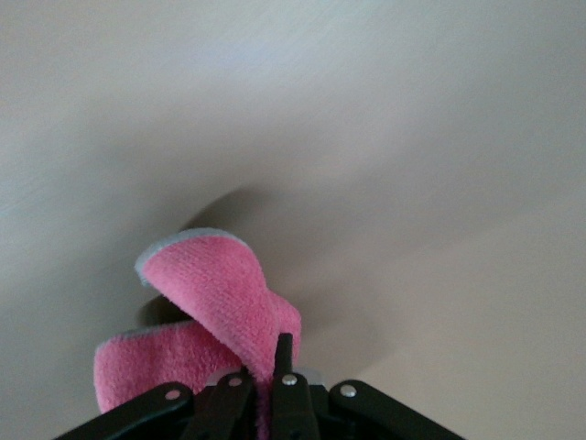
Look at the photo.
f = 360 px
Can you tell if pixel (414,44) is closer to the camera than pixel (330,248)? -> Yes.
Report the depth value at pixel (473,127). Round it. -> 18 cm.
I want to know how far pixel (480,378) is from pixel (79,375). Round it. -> 24 cm.
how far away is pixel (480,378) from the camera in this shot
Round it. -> 23 cm.
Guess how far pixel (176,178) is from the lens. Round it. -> 16 cm.
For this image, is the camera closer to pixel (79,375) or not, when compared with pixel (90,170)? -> No.
